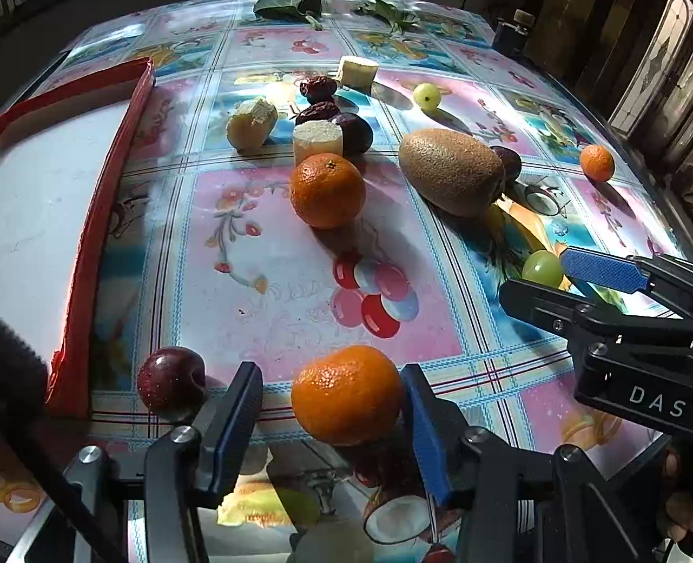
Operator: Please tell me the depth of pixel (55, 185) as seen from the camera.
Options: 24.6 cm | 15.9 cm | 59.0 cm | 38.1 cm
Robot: 15.9 cm
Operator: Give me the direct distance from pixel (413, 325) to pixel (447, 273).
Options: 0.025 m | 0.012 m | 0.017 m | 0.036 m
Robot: 0.036 m
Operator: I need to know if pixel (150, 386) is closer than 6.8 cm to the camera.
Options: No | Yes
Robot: No
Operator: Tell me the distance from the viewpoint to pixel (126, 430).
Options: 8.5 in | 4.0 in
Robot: 4.0 in
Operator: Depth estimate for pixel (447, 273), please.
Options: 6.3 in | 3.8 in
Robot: 6.3 in
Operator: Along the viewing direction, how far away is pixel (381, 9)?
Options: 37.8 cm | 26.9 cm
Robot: 37.8 cm
